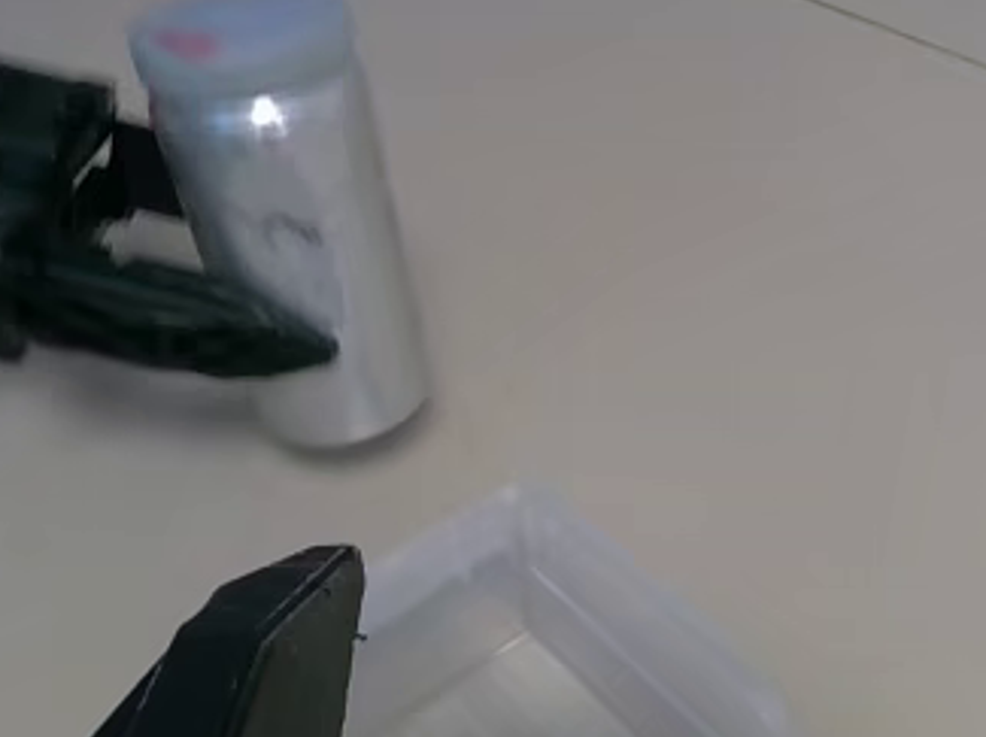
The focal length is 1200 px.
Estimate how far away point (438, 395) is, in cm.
40.7
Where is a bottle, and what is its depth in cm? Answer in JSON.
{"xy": [253, 77], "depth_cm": 30.4}
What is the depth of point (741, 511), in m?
0.359
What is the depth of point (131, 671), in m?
0.325
